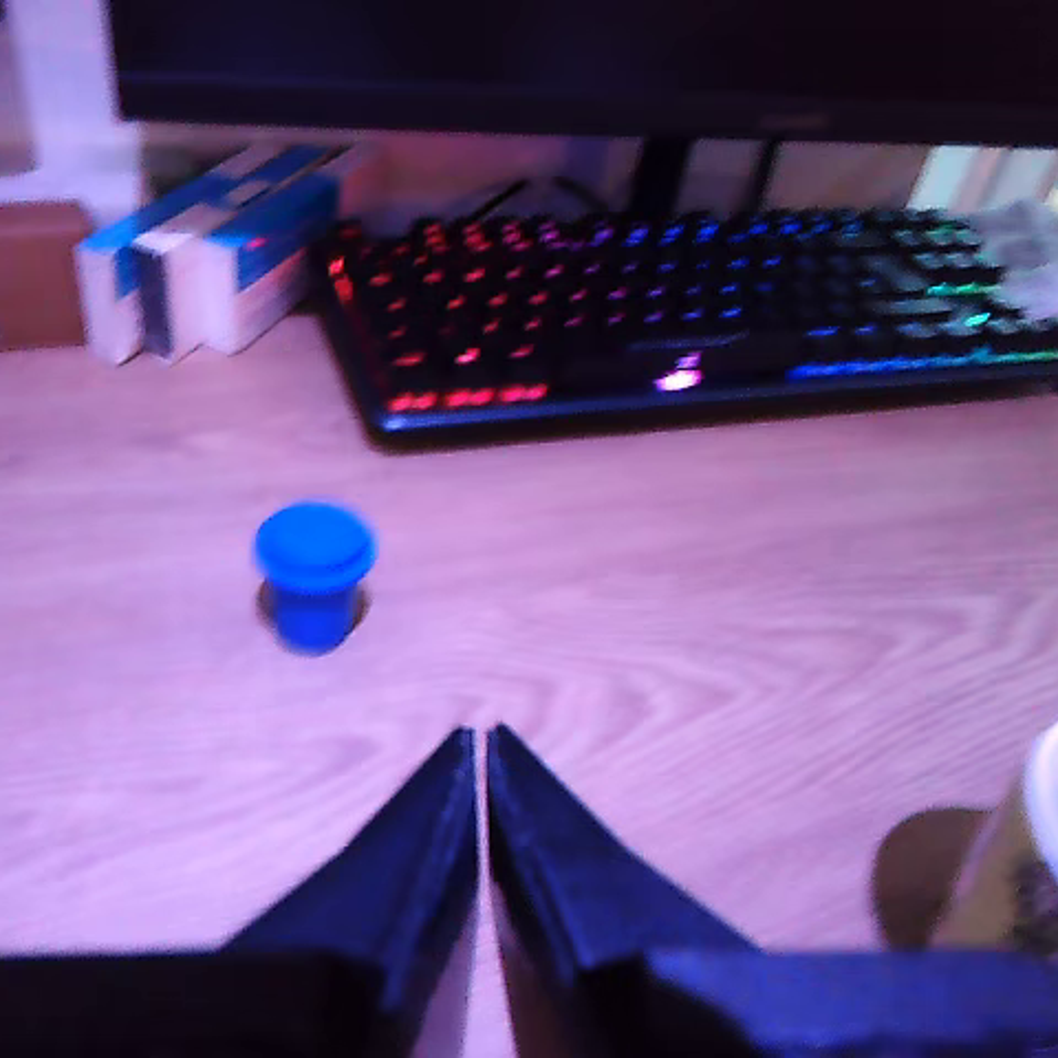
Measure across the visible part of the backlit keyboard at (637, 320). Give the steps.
Real size ≈ 32.7 cm
Opposite edges: (332, 334), (1010, 304)
Apparent size = √((1010 − 332)² + (334 − 304)²) = 679 px
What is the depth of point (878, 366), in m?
0.450
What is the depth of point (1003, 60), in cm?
41.0
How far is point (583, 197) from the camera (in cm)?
56.0
